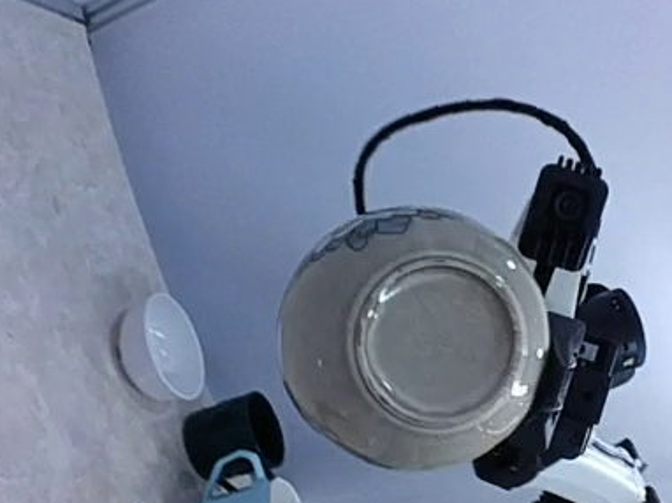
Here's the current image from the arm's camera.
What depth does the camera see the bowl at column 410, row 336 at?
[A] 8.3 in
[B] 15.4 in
A

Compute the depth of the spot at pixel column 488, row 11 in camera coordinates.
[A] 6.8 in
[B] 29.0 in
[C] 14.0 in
B

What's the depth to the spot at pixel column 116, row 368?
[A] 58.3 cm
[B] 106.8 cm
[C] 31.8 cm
A

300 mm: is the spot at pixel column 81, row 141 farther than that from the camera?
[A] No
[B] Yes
B

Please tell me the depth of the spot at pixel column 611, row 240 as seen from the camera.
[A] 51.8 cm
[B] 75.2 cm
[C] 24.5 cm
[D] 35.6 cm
B

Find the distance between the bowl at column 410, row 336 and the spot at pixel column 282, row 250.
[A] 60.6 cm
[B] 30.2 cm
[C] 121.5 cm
A

